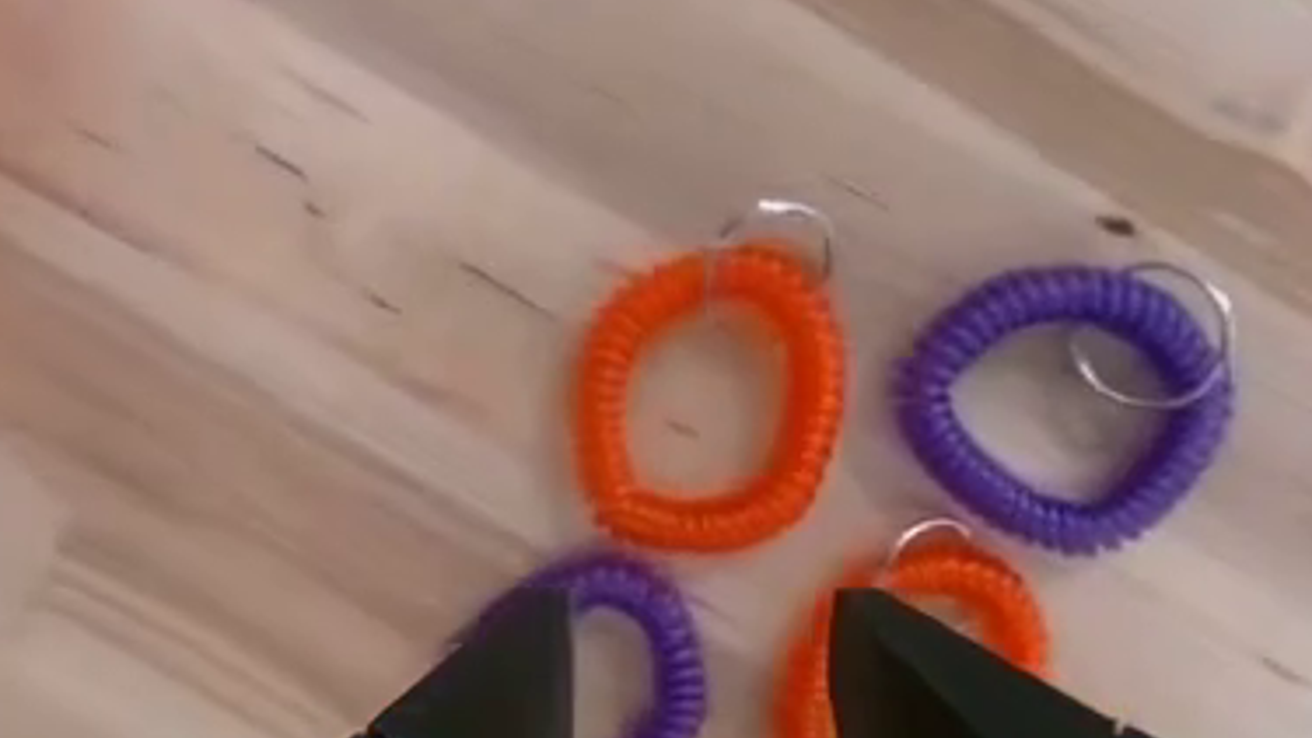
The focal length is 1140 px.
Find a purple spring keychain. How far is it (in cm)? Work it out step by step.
Position in the image: (1107, 299)
Opposite edges: (897, 409), (1233, 409)
Size in pixels = 1233 − 897 = 336 px
True size ≈ 5.7 cm
Depth = focal length × true size / size in pixels = 1140 × 5.7 / 336 = 19.3 cm
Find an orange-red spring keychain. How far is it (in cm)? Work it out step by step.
Position in the image: (750, 274)
Opposite edges: (710, 246), (710, 550)
Size in pixels = 550 − 246 = 304 px
True size ≈ 5.3 cm
Depth = focal length × true size / size in pixels = 1140 × 5.3 / 304 = 19.9 cm
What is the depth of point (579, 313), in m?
0.197
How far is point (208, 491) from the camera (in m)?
0.207
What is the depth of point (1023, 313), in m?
0.189
